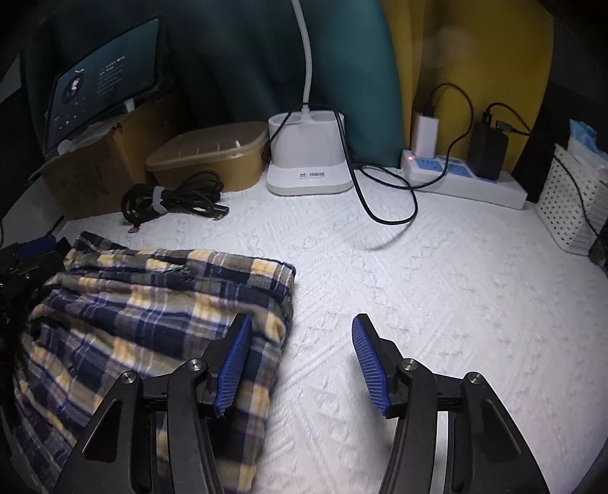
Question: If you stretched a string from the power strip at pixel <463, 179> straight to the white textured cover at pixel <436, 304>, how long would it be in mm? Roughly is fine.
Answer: Best guess: 174 mm.

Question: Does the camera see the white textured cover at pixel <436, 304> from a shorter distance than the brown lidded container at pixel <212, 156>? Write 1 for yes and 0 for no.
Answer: 1

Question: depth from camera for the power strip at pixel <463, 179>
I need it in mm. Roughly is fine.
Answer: Looks like 219 mm.

